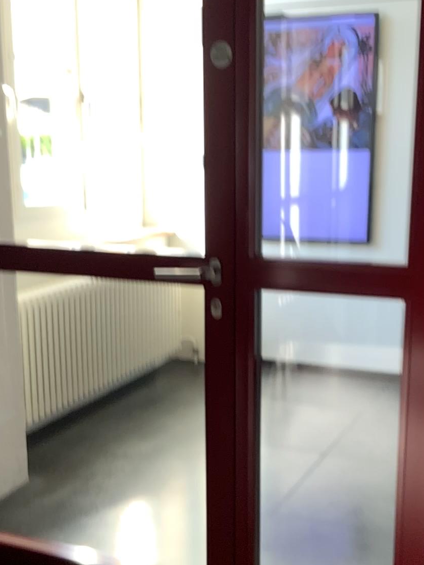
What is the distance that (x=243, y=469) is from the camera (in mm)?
2277

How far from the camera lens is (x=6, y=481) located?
10.8ft

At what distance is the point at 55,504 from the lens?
3.20 m

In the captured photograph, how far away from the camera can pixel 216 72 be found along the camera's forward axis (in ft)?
6.98

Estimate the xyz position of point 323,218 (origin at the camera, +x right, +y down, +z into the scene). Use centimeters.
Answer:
(66, -38, 486)

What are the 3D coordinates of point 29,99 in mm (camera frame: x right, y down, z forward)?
(-956, -956, 4422)

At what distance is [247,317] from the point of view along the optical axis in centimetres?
221

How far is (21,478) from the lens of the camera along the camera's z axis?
3445mm

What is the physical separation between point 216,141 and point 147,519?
1.54 metres

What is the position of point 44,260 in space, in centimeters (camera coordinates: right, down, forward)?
(-50, -7, 250)

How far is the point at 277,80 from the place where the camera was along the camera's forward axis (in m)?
4.81

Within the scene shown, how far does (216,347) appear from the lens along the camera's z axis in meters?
2.25

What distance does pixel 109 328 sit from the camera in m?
4.50

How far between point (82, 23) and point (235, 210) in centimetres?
284
